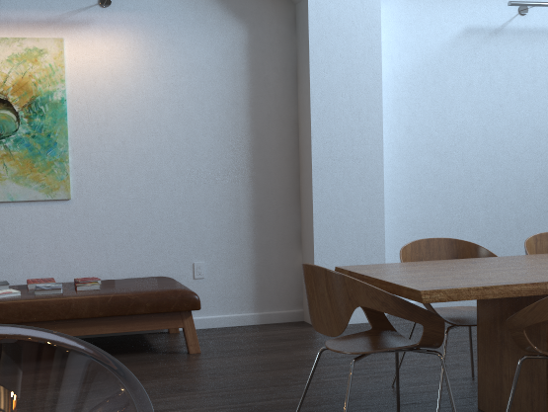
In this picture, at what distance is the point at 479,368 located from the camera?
445cm

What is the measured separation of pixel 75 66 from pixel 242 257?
195 centimetres

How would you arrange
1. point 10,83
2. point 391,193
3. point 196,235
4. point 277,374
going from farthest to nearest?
point 391,193, point 196,235, point 10,83, point 277,374

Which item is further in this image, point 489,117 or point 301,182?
point 489,117

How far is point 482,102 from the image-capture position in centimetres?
754

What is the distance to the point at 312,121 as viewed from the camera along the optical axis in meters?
6.79

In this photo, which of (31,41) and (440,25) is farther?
(440,25)

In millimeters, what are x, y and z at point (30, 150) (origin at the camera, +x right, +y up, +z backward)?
(-1811, 410, -6466)

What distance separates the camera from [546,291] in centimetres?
365

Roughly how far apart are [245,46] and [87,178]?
5.28 feet

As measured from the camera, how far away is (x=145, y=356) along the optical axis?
5.92m

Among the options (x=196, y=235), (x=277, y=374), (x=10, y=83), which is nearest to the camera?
(x=277, y=374)

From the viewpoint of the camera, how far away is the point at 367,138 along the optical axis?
6.93 m

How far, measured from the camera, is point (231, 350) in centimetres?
605

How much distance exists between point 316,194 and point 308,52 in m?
1.09

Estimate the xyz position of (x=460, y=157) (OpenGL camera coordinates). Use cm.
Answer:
(158, 41, -750)

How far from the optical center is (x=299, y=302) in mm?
7125

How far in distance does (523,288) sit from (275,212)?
357 centimetres

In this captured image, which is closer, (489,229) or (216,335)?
(216,335)

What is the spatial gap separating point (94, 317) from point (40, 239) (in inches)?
42.2

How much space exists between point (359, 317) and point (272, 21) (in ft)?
8.04

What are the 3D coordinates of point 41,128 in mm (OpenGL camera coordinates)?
(-1726, 572, -6484)

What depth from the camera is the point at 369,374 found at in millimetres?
5243
